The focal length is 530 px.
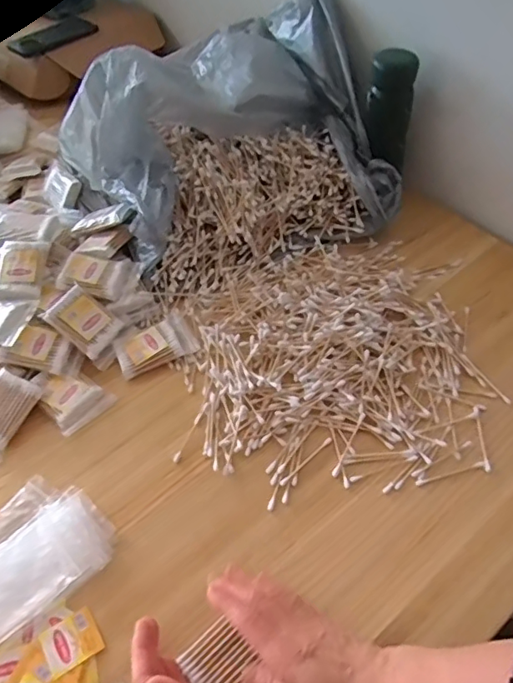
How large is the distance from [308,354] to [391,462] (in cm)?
13.8

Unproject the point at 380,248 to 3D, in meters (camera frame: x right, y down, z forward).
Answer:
(0.156, -0.117, 0.667)

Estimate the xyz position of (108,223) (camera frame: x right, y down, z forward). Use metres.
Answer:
(-0.182, -0.146, 0.655)

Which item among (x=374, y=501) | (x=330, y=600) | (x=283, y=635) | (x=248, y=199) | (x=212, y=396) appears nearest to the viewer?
(x=283, y=635)

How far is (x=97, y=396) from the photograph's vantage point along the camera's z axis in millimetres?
557

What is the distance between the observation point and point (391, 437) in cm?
51.3

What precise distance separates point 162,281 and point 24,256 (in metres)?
0.157

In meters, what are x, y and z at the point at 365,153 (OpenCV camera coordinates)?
(0.137, -0.236, 0.666)

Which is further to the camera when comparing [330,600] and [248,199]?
[248,199]

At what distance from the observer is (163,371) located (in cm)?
58.4

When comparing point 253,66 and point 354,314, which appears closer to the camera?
point 354,314

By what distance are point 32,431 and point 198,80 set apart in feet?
1.576

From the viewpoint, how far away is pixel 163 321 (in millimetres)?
606

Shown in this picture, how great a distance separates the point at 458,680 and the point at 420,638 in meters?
0.088

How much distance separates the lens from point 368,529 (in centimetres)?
47.1

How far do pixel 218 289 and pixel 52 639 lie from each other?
0.382 m

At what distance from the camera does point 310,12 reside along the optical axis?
674 mm

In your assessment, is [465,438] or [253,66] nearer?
[465,438]

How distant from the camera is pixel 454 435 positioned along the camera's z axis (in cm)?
50.9

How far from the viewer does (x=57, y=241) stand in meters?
0.667

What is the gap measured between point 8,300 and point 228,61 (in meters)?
0.406

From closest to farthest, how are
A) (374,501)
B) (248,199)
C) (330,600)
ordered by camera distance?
(330,600) → (374,501) → (248,199)

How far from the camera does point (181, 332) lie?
0.598 m
